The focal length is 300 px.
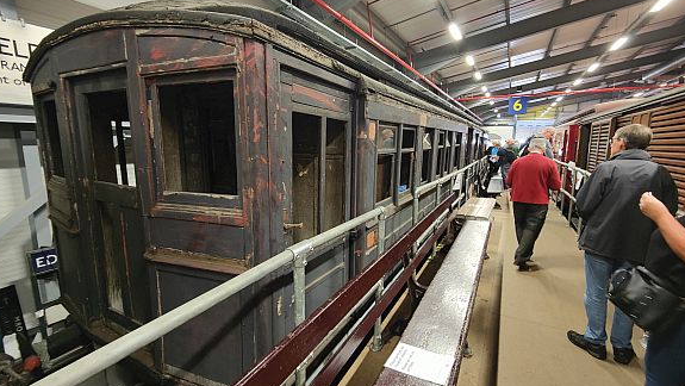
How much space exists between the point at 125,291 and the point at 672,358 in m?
3.28

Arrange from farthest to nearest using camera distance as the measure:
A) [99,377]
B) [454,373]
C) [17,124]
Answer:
[17,124] > [99,377] > [454,373]

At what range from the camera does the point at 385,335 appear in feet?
10.5

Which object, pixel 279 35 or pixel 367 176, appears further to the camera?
pixel 367 176

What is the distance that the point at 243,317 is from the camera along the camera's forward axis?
1.79 meters

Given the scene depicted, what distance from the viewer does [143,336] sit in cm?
81

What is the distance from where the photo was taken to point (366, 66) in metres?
2.67

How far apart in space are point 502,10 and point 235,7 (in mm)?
7332

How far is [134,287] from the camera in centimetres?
218

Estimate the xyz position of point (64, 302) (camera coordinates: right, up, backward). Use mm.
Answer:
(-2686, -1054, -2860)

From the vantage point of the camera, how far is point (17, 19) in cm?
288

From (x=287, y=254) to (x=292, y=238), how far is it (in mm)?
808

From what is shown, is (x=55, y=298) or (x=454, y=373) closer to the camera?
(x=454, y=373)

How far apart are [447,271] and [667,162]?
10.1 feet

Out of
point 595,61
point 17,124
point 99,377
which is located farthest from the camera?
point 595,61

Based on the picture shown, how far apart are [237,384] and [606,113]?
7.00m

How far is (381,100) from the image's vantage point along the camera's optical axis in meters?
2.80

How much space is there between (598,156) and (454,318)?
18.9 feet

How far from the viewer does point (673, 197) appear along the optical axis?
2063mm

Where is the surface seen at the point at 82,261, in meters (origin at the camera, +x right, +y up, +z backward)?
(-2.11, -0.56, -2.40)

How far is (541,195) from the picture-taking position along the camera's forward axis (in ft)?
12.7

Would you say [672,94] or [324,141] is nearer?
[324,141]

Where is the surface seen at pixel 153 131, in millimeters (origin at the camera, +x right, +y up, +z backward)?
(-1129, 366, -1765)
